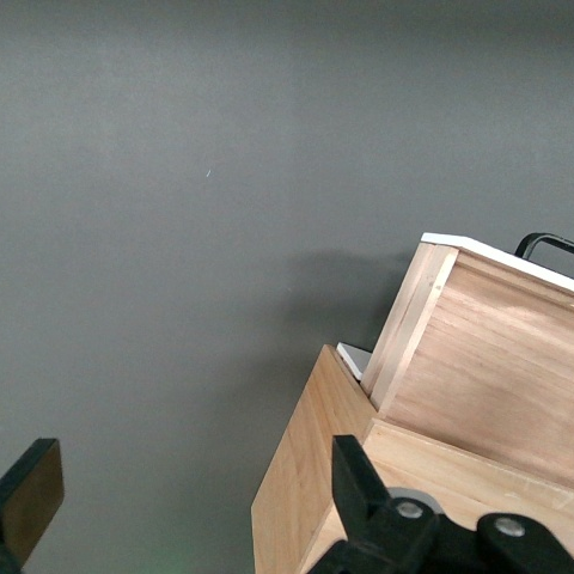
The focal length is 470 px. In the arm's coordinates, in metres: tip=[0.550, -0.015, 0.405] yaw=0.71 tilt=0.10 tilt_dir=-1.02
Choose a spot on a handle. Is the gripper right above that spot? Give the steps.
Handle: at (531, 239)
Where the gripper would land: (225, 280)
Offset right in the picture ≈ 0.285 m
Offset up in the picture ≈ 0.056 m
Picture right, in the arm's axes = (cos(yaw), sin(yaw)) = (cos(0.71), sin(0.71)) = (0.758, 0.652)
Picture up, in the arm's axes = (-sin(yaw), cos(yaw)) = (-0.652, 0.758)
Move = offset right × picture right + offset up × picture up = 0.285 × (0.758, 0.652) + 0.056 × (-0.652, 0.758) = (0.180, 0.228) m
New position = tip + move = (0.550, -0.015) + (0.180, 0.228) = (0.730, 0.213) m
Distance to move = √(0.180² + 0.228²) = 0.290 m
Lined up (within 0.02 m)? 0.290 ≥ 0.02, so no
